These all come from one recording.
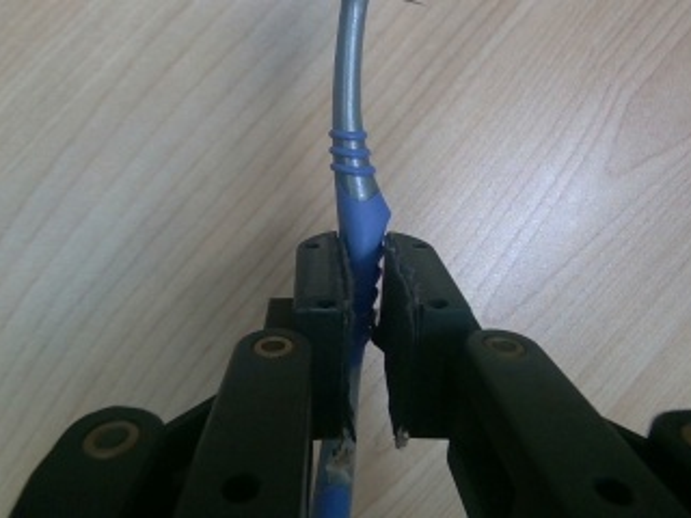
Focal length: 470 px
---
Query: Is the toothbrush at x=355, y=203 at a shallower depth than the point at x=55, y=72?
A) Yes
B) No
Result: A
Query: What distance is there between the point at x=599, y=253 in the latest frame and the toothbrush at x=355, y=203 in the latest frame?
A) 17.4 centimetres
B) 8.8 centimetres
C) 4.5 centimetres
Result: B
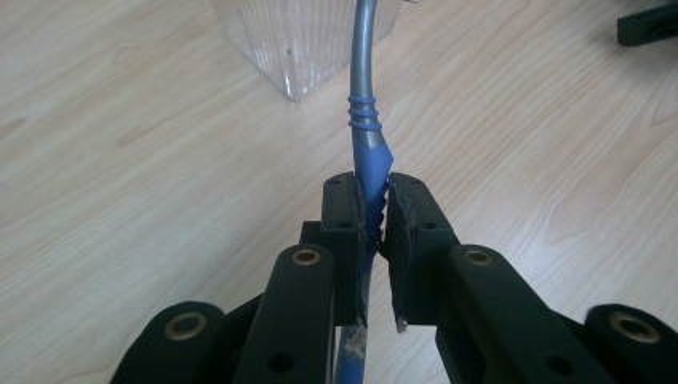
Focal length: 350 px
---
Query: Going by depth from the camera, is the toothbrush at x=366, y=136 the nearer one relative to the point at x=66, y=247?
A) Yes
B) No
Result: A
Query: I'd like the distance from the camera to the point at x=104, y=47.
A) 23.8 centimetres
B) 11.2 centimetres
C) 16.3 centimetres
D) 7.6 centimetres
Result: A
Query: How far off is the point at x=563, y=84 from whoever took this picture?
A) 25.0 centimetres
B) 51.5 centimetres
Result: A
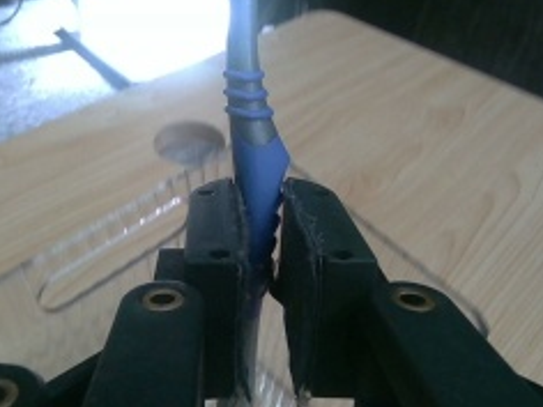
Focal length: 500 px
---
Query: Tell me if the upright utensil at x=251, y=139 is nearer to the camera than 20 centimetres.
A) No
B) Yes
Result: B
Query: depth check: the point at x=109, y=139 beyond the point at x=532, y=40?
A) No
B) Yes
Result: A
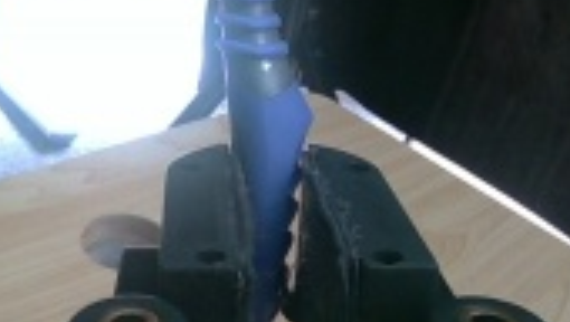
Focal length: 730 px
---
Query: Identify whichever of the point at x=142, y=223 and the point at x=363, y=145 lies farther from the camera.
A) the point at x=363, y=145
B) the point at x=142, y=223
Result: A
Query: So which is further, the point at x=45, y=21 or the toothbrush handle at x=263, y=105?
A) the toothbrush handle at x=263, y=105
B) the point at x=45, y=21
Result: B
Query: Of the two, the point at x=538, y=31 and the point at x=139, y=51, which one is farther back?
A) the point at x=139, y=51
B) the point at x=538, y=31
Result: A
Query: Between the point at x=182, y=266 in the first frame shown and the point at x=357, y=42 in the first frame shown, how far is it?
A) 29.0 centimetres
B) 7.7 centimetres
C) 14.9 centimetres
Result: B
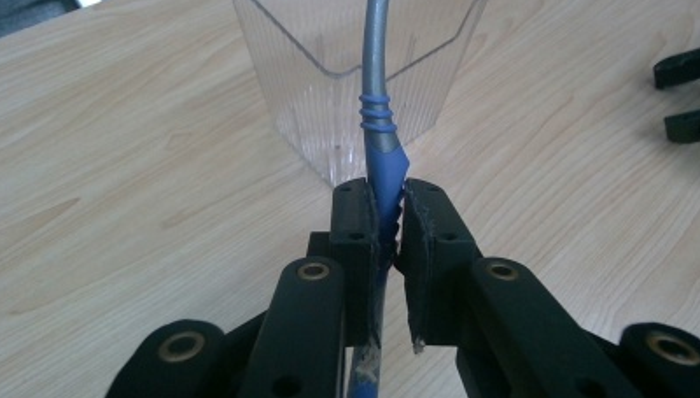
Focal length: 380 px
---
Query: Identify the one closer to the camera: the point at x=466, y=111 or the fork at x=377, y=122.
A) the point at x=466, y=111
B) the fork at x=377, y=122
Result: B
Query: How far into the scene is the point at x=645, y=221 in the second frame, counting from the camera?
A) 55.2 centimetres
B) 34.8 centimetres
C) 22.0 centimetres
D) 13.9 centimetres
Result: C
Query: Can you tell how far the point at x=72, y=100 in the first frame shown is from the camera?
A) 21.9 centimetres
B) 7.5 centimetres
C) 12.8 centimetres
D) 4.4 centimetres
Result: C
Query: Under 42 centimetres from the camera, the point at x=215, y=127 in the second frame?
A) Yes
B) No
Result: A
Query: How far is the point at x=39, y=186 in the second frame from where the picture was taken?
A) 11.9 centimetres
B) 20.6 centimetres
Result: B
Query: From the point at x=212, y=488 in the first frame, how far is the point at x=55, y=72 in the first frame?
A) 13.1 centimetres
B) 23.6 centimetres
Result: A
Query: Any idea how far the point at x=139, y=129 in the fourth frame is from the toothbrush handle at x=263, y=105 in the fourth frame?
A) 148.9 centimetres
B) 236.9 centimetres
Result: A
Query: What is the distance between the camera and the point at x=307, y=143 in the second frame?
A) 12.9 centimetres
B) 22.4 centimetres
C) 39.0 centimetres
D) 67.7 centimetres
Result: B
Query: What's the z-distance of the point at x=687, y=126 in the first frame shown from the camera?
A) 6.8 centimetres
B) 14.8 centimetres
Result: B
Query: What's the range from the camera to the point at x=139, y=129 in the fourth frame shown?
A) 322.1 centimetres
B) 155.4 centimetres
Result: B
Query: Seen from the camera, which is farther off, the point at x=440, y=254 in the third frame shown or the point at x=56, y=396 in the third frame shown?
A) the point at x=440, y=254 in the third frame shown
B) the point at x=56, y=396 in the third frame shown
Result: A
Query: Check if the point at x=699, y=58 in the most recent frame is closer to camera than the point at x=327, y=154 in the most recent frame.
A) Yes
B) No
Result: B
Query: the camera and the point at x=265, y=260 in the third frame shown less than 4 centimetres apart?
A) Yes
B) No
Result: B
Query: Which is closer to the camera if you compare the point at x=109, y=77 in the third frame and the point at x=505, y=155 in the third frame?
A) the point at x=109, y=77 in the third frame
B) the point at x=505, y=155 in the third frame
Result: B
